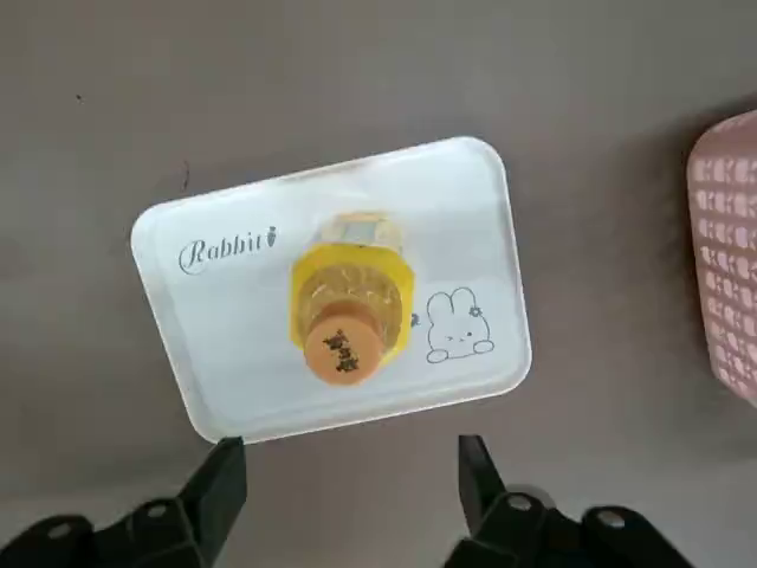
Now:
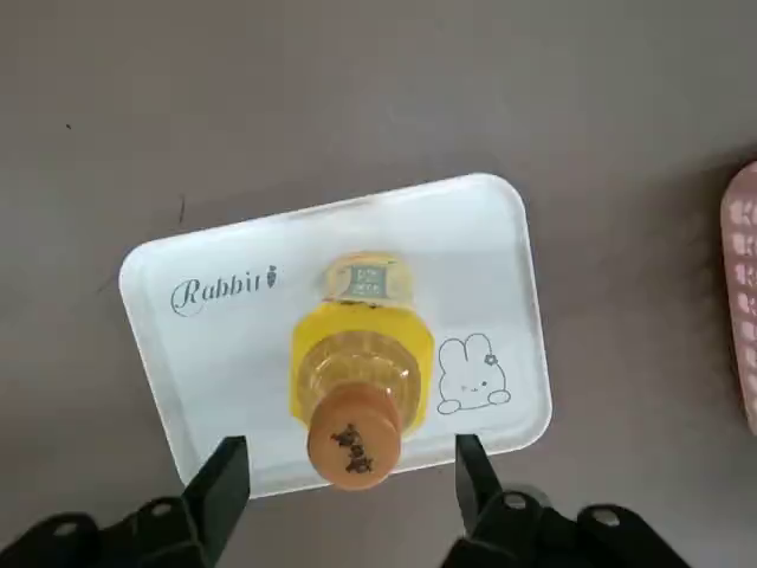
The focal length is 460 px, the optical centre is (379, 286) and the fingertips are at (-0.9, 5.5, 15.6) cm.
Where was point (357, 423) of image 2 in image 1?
[345, 329]
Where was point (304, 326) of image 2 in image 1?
[301, 262]
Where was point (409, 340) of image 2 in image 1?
[393, 272]
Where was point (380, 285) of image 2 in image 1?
[369, 233]
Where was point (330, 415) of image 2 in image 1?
[322, 324]
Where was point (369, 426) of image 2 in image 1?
[355, 332]
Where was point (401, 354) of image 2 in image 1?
[385, 283]
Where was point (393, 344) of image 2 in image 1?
[378, 275]
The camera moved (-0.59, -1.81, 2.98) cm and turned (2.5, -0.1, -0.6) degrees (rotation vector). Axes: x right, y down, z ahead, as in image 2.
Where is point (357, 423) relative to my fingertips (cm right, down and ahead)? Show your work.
In image 1: (345, 329)
Lens distortion: small
Corrected for the turn = (345, 329) rotated by (-2.5, 0.1, 0.6) degrees = (345, 349)
Disparity in y = 349 - 423 = -74 px
Pixels from centre = 349 - 286 = 63 px
Depth = (focal length · move down - pixels from centre · move ahead) / disparity = (460 · (-1.81) - 63 · 2.98) / (-74) = (-832.6 - 187.74) / (-74) = -1020.34 / (-74) = 13.8 cm
Right of the camera = (x - centre x) · depth / focal length = (357 - 379) · 13.8 / 460 = -0.7 cm
Down from the camera = (y - centre y) · depth / focal length = (423 - 286) · 13.8 / 460 = 4.1 cm
From the fingertips = (right, down, depth) - fingertips = (-0.7, 4.1, 13.8) - (-0.9, 5.5, 15.6) = (0.2, -1.4, -1.8) cm
Between the fingers? maybe
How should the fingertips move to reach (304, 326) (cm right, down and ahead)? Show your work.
In image 1: (301, 262)
Lens distortion: small
Corrected for the turn = (301, 262) rotated by (-2.5, 0.1, 0.6) degrees = (302, 281)
Disparity in y = 281 - 326 = -45 px
Pixels from centre = 281 - 286 = -5 px
Depth = (focal length · move down - pixels from centre · move ahead) / disparity = (460 · (-1.81) - (-5) · 2.98) / (-45) = (-832.6 - (-14.9)) / (-45) = -817.7 / (-45) = 18.2 cm
Right of the camera = (x - centre x) · depth / focal length = (304 - 379) · 18.2 / 460 = -3.0 cm
Down from the camera = (y - centre y) · depth / focal length = (326 - 286) · 18.2 / 460 = 1.6 cm
From the fingertips = (right, down, depth) - fingertips = (-3.0, 1.6, 18.2) - (-0.9, 5.5, 15.6) = (-2.1, -3.9, 2.6) cm
Between the fingers? no
